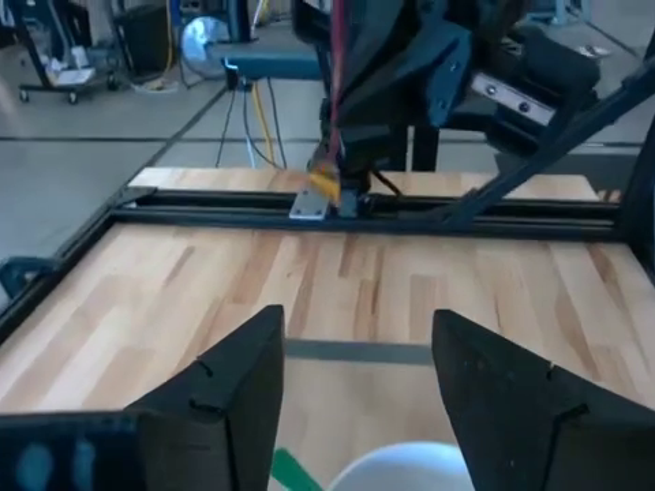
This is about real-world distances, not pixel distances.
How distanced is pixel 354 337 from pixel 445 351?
37.7 cm

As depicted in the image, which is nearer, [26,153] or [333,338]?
[333,338]

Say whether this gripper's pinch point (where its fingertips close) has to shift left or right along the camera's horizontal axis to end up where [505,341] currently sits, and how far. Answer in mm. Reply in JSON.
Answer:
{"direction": "right", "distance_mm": 26}

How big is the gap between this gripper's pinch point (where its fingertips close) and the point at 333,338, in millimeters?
365

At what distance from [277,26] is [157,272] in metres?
0.738

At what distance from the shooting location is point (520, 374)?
0.072m

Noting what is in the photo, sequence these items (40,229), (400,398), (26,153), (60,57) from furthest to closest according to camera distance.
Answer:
1. (60,57)
2. (26,153)
3. (40,229)
4. (400,398)

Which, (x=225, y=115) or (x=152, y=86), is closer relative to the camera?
(x=225, y=115)

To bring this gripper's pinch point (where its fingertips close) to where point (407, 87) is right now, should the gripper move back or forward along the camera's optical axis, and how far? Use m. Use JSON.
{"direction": "forward", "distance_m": 0.128}

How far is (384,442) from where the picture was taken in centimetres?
37.1

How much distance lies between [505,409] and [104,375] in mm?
462

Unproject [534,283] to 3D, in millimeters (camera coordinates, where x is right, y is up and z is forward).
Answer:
(241, -44, 516)

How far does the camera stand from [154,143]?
3031mm

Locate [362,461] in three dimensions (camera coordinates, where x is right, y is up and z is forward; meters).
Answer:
(0.022, -0.140, 0.284)

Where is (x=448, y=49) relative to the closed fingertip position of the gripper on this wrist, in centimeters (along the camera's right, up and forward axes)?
(5.2, 12.0, 11.6)

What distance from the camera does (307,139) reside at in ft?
9.595

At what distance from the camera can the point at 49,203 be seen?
247.0 centimetres

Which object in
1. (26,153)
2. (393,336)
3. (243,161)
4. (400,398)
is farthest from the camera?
(26,153)

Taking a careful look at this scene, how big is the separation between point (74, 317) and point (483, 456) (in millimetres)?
546

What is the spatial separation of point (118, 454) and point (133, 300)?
54.4cm

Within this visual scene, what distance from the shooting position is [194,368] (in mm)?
72

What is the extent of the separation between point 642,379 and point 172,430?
1.585ft

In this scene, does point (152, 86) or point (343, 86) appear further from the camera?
point (152, 86)

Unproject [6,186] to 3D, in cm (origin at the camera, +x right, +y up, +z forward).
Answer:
(-197.9, 36.6, 267.6)

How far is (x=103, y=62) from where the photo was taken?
3999mm

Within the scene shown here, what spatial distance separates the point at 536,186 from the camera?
2.225 ft

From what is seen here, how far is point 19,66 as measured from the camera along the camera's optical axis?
15.711 feet
